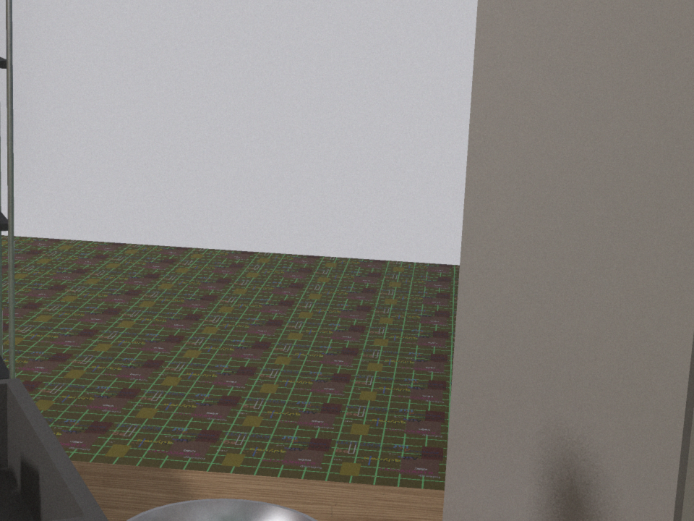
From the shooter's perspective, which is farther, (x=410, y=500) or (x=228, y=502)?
(x=410, y=500)

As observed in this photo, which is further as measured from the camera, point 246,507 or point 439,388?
point 439,388

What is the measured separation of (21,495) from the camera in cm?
97.7

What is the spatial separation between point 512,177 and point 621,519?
7.89 inches

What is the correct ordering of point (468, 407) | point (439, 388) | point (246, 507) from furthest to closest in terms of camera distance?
1. point (439, 388)
2. point (246, 507)
3. point (468, 407)

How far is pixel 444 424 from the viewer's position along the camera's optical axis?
3.282 meters

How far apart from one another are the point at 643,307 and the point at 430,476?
2366 mm

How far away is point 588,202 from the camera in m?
0.643

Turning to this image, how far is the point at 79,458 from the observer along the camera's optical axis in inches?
115.24

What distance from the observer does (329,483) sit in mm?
1041

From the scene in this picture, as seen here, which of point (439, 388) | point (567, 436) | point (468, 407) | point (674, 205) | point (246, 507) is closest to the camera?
point (674, 205)

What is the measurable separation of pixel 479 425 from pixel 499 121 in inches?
7.23

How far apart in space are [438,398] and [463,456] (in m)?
2.733

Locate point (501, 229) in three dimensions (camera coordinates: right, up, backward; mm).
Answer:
(89, 18, -725)

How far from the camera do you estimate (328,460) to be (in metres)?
2.989

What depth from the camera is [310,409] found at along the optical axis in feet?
10.971

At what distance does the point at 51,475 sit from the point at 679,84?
513 mm

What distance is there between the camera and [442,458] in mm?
3039

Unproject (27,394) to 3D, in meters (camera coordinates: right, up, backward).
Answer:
(-0.253, -0.106, -0.992)

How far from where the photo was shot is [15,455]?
0.995 metres

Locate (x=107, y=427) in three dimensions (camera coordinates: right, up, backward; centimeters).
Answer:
(-60.1, -41.8, -314.0)

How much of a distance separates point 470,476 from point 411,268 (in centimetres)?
438.1
